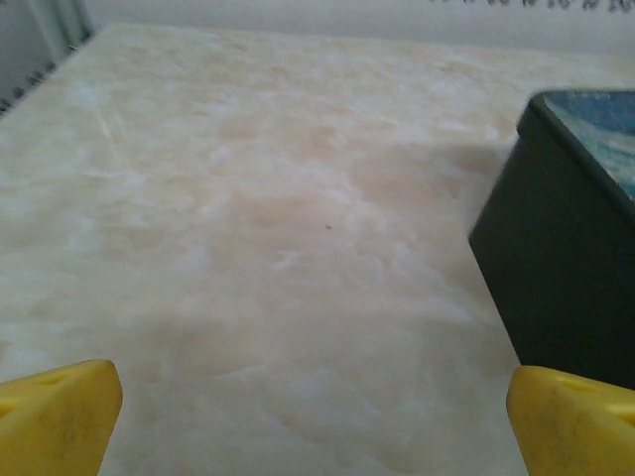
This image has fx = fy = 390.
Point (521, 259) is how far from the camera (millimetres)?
Maybe 170 millimetres.
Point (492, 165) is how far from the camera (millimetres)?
Maybe 269 millimetres.
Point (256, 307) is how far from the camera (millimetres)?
Maybe 188 millimetres.
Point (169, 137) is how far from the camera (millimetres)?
Maybe 279 millimetres.
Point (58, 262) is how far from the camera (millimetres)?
Maybe 201 millimetres.
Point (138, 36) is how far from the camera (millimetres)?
Maybe 396 millimetres.
